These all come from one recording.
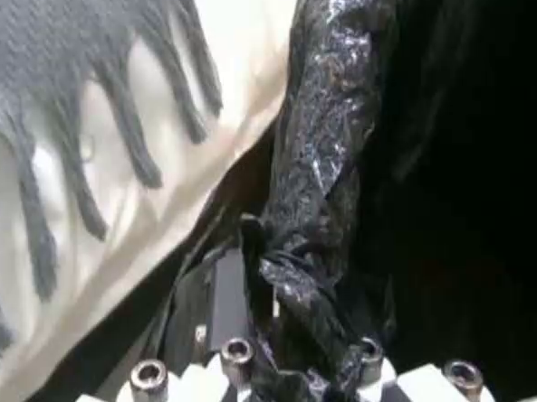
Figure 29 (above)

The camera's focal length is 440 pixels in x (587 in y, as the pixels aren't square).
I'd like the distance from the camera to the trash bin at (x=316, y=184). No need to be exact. around 5 inches
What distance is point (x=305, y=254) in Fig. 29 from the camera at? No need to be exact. around 5 inches
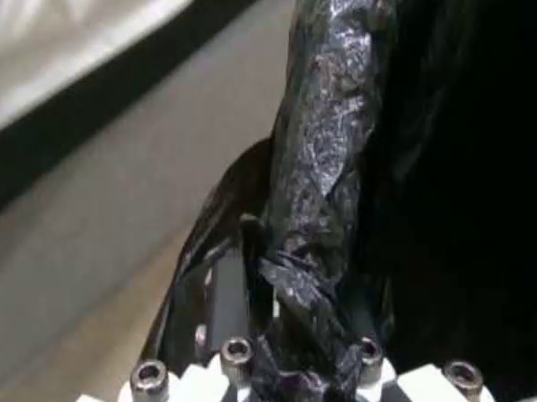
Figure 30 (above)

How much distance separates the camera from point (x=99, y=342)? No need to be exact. around 21 inches
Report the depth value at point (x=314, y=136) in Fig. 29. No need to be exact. around 5 inches
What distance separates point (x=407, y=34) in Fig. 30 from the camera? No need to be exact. around 6 inches
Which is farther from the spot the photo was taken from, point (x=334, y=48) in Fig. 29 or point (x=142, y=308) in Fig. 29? point (x=142, y=308) in Fig. 29
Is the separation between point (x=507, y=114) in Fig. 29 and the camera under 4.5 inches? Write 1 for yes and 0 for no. 0
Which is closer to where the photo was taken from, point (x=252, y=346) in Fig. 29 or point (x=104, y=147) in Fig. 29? point (x=252, y=346) in Fig. 29
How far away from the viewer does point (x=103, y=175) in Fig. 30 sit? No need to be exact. around 20 inches
